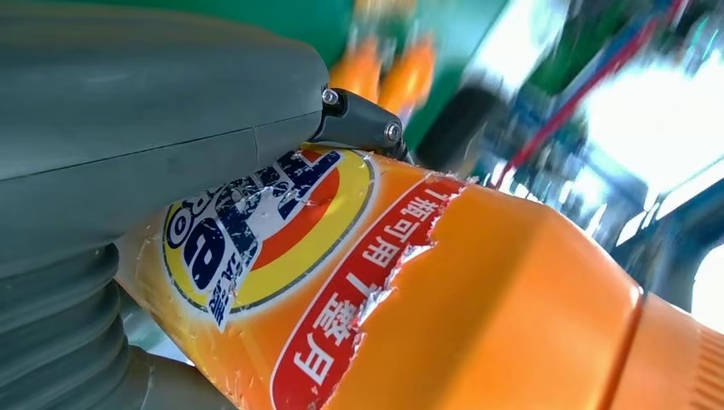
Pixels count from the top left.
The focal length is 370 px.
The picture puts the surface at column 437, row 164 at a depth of 81.7 cm.
